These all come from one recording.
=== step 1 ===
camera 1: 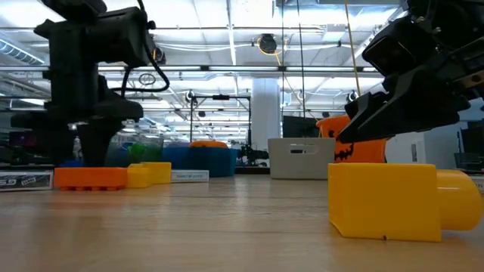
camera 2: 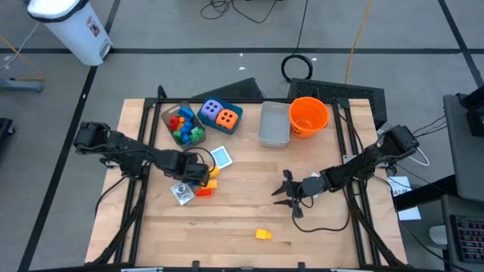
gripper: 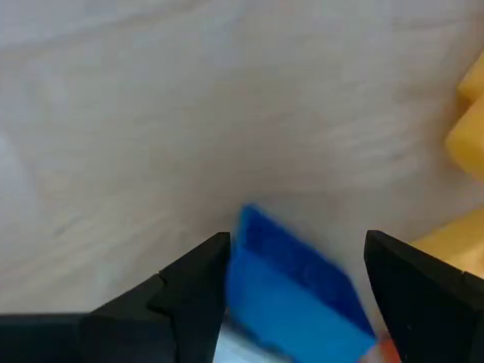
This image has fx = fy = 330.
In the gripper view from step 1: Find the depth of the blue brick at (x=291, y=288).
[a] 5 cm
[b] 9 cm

[b]

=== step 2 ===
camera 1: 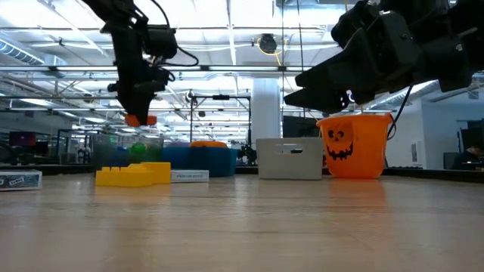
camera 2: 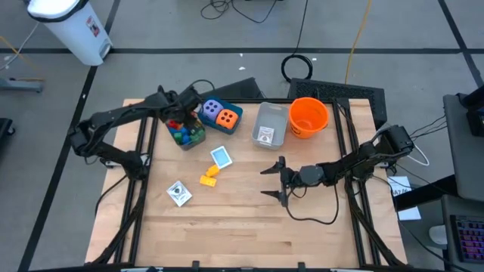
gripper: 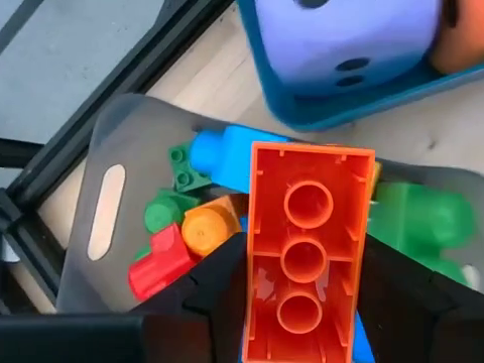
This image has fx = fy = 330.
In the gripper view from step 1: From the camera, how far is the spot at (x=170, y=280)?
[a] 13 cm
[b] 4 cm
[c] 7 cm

[c]

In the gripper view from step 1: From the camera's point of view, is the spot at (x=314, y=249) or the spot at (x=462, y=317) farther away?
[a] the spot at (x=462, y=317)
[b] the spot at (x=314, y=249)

[b]

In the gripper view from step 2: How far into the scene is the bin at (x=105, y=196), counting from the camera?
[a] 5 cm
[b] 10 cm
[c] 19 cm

[c]

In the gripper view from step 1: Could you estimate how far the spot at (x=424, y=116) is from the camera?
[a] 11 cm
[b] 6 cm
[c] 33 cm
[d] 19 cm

[a]

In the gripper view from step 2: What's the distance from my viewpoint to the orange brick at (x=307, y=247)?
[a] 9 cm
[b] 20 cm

[a]

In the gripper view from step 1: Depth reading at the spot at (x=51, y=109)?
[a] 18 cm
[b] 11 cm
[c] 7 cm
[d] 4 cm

[b]

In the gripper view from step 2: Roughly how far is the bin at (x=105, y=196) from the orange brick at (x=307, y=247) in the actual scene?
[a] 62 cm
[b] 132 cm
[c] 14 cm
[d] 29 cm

[c]

